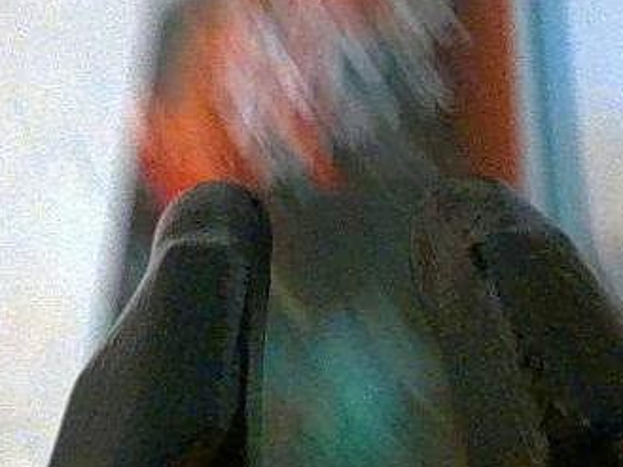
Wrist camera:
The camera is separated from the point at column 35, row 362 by 28 cm.
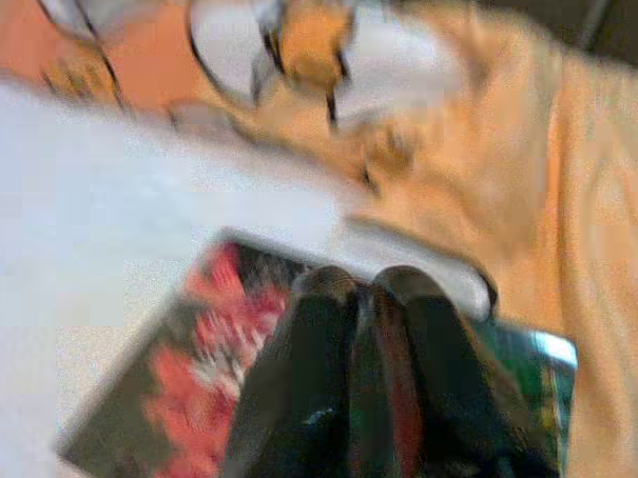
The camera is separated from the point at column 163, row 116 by 40 cm.
